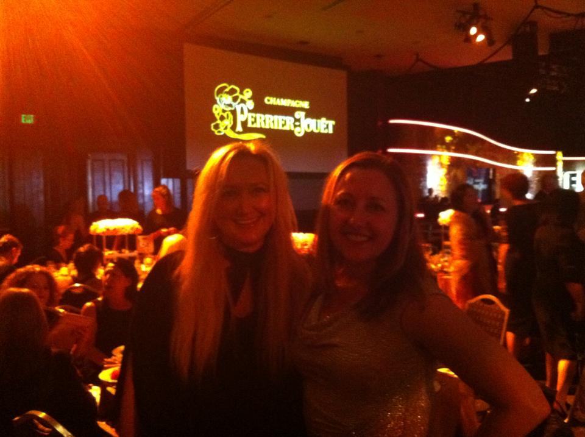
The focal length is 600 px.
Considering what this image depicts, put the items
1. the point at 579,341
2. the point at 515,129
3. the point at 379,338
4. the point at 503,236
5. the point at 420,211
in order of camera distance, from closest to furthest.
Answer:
the point at 379,338
the point at 579,341
the point at 503,236
the point at 420,211
the point at 515,129

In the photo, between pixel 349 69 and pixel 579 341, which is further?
pixel 349 69

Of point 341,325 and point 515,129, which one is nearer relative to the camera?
point 341,325

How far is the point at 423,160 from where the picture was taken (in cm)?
1145

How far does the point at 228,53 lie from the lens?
9203 millimetres

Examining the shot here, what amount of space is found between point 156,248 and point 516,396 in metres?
5.18

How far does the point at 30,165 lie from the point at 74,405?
6.66m

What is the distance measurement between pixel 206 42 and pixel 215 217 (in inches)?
316

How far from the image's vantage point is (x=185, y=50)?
8.73m

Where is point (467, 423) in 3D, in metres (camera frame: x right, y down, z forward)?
(0.56, 0.66, 1.93)

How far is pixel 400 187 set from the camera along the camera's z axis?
1.36 meters

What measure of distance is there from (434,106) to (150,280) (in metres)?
11.8

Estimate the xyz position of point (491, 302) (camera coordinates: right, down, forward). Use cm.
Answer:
(156, 66, 470)

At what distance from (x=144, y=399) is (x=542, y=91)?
9067mm

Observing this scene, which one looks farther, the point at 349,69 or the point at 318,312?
the point at 349,69

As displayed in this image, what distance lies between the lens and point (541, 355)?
5.77 metres

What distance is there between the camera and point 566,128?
1328 centimetres

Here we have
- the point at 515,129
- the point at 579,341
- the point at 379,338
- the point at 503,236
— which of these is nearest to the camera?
the point at 379,338

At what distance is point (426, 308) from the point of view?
1.20 metres

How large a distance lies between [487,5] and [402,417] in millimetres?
7991

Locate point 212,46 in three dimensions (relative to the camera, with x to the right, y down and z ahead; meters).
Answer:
(-1.21, -2.62, 9.11)

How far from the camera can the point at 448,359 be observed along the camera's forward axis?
3.83ft

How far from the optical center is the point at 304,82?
10352 mm
